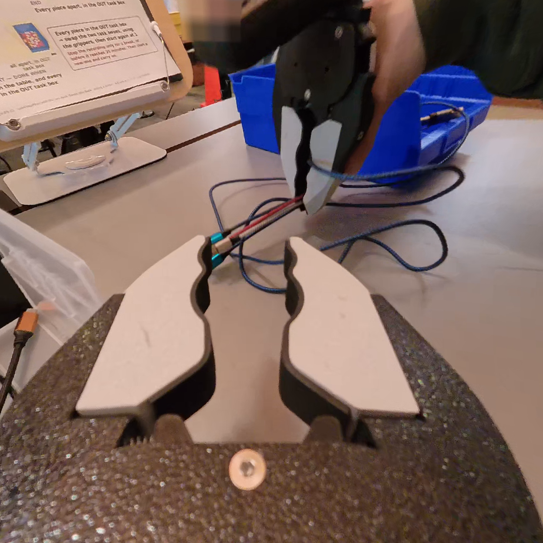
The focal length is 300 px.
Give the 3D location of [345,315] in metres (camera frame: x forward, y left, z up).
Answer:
(0.087, -0.021, -0.012)

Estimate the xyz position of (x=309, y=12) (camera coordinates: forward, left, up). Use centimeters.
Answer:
(16.1, -2.0, 14.1)

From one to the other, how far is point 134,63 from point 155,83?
3.5 cm

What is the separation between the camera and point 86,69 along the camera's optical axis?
13.15 inches

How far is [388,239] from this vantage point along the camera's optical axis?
290mm

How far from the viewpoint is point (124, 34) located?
0.367 m

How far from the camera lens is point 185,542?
0.042m

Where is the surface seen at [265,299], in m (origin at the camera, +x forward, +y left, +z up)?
(0.240, 0.006, -0.022)

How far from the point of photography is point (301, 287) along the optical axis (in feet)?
0.317

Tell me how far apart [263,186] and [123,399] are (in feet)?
1.146

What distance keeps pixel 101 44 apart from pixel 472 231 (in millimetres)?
469

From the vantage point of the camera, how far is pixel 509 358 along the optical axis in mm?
196

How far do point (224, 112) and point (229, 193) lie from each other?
388 millimetres

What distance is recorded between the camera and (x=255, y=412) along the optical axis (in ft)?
0.572

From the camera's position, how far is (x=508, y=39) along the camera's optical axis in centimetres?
19.9

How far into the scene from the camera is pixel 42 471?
0.164 feet

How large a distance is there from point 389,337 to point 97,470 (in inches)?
2.73

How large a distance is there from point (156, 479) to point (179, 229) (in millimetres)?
294
